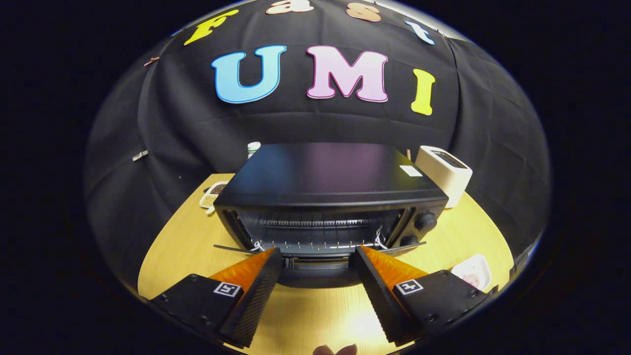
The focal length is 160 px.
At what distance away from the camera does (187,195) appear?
656mm

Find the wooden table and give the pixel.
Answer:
(172, 246)

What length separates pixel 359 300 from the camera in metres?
0.206

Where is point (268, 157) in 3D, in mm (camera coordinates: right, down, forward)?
(-96, -59, 292)

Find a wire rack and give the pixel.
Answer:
(315, 225)

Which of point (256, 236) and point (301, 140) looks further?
point (301, 140)

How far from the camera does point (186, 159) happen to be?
59.9cm

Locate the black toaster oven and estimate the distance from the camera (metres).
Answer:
(331, 182), 0.215 metres

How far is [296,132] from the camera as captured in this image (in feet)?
2.144

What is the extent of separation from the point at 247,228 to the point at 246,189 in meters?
0.078

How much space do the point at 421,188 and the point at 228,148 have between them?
0.747 m

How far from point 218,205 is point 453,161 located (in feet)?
2.060

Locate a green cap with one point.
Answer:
[253, 148]

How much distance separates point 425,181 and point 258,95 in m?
0.656

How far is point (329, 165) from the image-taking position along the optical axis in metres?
0.259

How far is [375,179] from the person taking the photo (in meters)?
0.223

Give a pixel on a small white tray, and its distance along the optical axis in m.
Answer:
(208,194), 0.464 m

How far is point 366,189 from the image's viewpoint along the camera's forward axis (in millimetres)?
202

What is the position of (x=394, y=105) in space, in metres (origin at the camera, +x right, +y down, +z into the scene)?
(0.348, -0.418, 0.611)

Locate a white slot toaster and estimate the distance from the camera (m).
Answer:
[444, 172], 0.376 m

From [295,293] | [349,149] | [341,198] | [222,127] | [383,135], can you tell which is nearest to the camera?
[341,198]

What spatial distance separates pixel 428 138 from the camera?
0.731 metres
